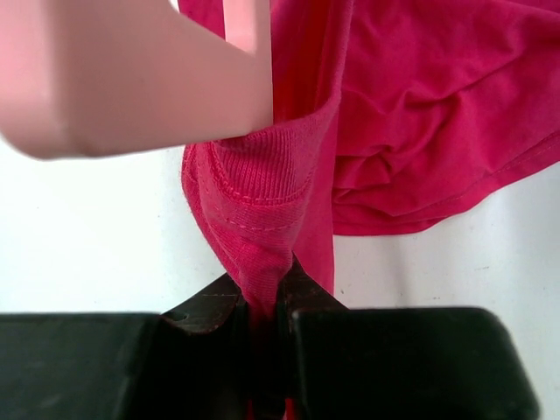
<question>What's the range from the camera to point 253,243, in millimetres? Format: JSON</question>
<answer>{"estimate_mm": 90}</answer>
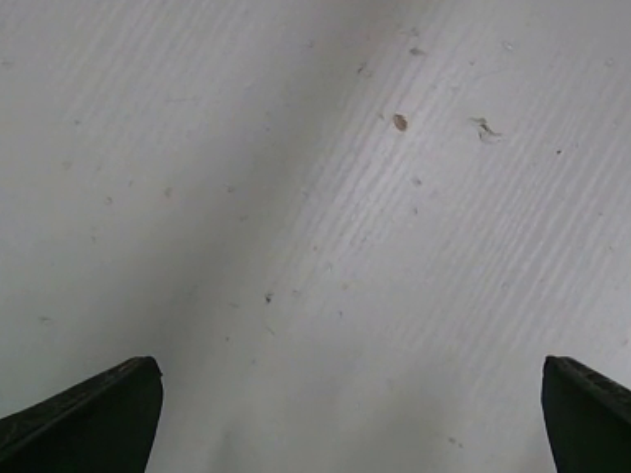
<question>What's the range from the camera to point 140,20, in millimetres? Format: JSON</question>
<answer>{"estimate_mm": 231}</answer>
